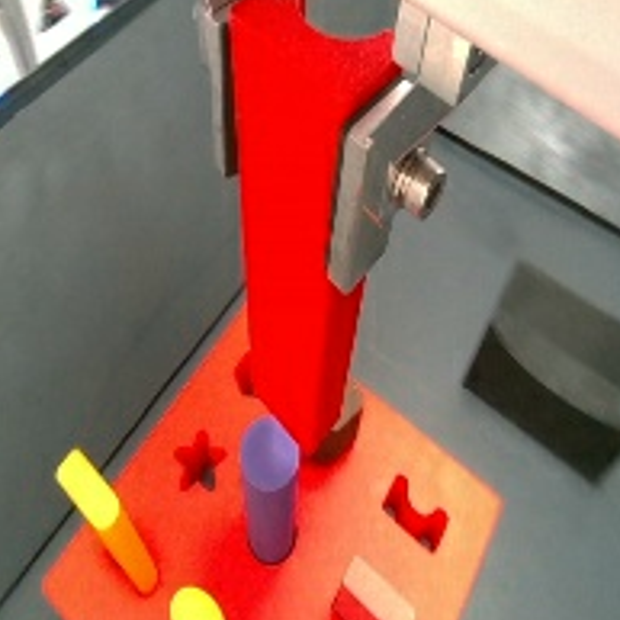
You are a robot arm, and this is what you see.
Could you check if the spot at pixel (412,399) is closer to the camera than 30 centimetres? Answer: No
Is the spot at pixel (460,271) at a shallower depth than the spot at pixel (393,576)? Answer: No
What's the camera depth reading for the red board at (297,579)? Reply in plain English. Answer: From where the picture was taken, the red board at (297,579) is about 33.9 centimetres away.
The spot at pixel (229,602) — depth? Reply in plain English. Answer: The spot at pixel (229,602) sits 33.0 centimetres from the camera.
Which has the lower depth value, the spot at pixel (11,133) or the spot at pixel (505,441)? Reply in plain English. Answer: Out of the spot at pixel (11,133) and the spot at pixel (505,441), closest to the camera is the spot at pixel (11,133).
